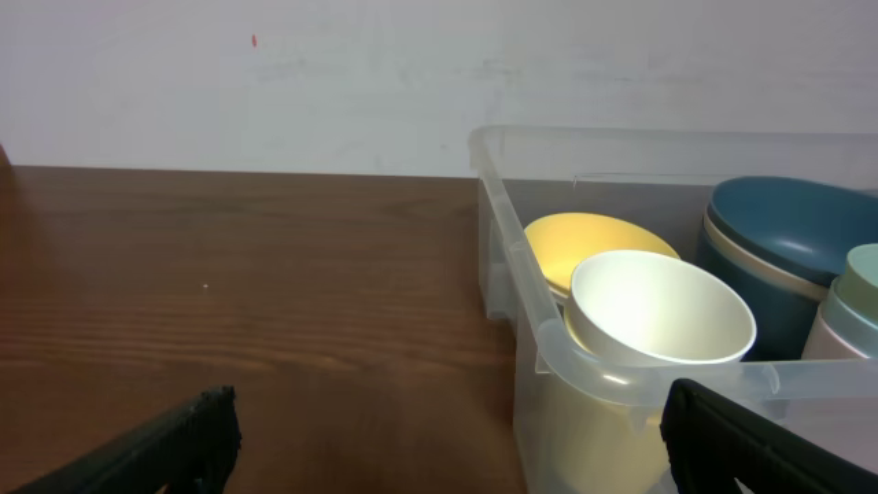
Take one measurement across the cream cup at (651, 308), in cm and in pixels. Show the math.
Real size ≈ 7.6 cm
Edge pixels: (565, 308), (748, 308)
Size in the image = 748 − 565 = 183 px
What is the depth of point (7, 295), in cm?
37.2
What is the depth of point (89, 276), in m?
0.398
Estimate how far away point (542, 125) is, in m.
0.568
